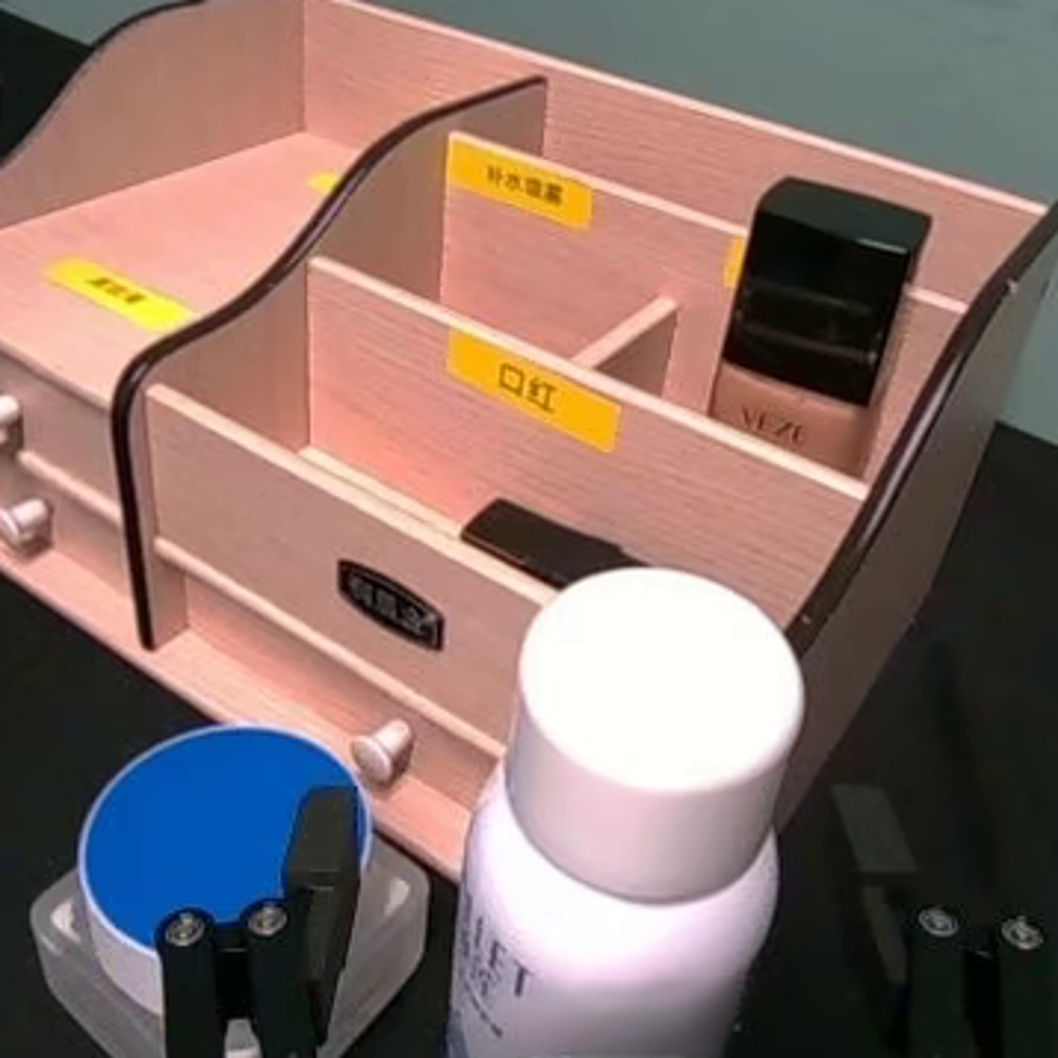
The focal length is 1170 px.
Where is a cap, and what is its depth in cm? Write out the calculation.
Position in the image: (660, 684)
Edges: (603, 888), (691, 578)
Size in pixels = √((691 − 603)² + (888 − 578)²) = 322 px
Physical size ≈ 4.0 cm
Distance from the camera = focal length × physical size / size in pixels = 1170 × 4.0 / 322 = 14.5 cm
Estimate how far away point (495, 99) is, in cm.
35.4
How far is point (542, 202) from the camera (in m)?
0.331
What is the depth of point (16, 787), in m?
0.288
